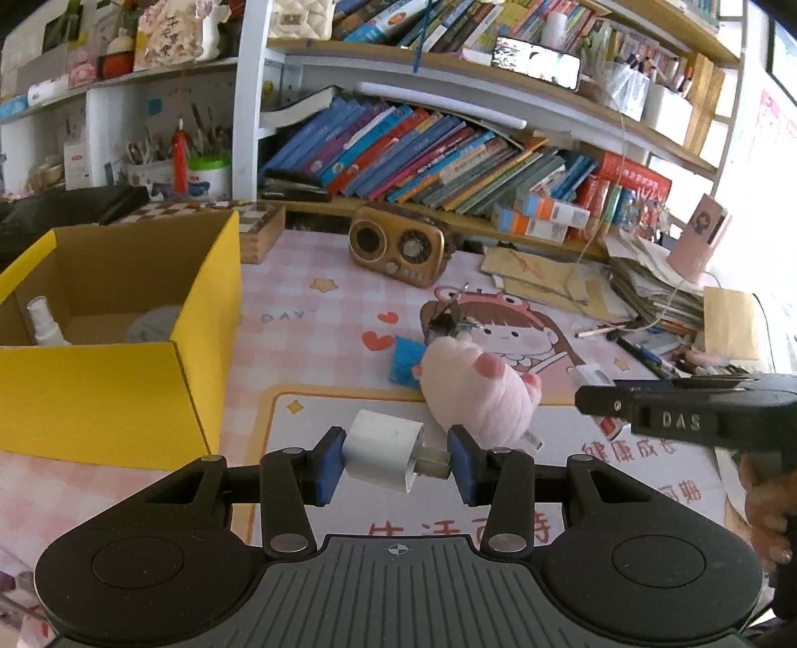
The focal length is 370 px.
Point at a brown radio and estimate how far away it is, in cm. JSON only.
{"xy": [396, 252], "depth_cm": 47.4}
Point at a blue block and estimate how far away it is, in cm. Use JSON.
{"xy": [406, 359], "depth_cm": 33.1}
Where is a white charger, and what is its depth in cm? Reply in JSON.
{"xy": [384, 456], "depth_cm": 13.0}
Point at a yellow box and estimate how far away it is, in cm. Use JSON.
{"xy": [125, 394], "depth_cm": 17.1}
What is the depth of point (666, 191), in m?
0.641
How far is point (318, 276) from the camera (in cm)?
47.5
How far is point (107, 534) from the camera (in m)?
0.050
